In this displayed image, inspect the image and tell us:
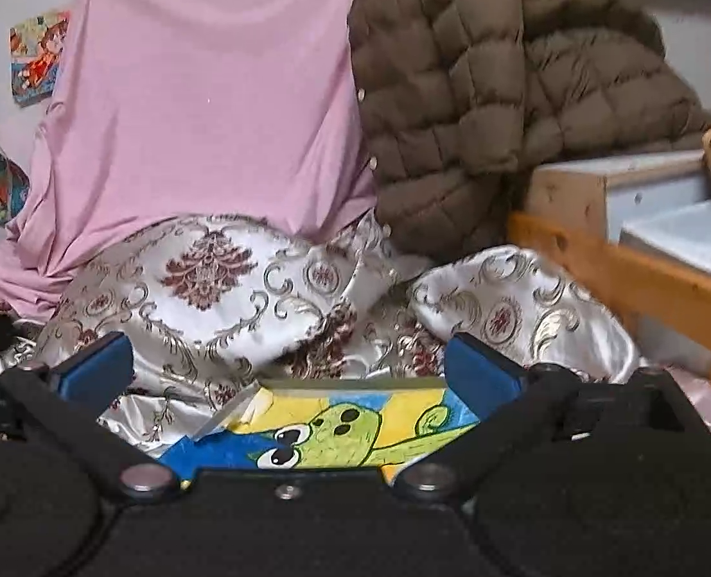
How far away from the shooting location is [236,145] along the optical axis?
110.5 cm

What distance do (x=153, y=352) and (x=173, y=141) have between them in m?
0.644

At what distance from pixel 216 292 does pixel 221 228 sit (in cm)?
18.7

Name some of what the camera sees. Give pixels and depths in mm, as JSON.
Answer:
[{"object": "pink sheet", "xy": [217, 93], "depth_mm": 1081}, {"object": "quilt", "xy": [223, 285], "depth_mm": 739}, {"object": "brown jacket", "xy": [487, 61], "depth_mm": 656}, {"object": "tray", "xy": [345, 423], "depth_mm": 500}]

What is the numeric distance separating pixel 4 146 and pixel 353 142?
39.87 inches

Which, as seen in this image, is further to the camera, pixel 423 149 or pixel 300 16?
pixel 300 16

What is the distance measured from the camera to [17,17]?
3.349 feet

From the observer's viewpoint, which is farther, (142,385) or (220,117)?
(220,117)

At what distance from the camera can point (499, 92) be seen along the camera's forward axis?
0.654 m

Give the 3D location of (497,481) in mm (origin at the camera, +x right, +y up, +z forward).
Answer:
(20, -26, 60)

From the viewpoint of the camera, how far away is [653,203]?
0.495m

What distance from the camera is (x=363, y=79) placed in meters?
0.907

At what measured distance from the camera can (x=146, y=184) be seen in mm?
1057

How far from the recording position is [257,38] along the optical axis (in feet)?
3.517

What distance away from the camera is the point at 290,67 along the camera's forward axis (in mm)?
1091

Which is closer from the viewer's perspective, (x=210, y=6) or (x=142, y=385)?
(x=142, y=385)

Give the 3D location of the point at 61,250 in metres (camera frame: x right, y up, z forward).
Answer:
(-0.658, 0.075, 0.932)

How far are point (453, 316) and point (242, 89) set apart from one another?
0.795 metres
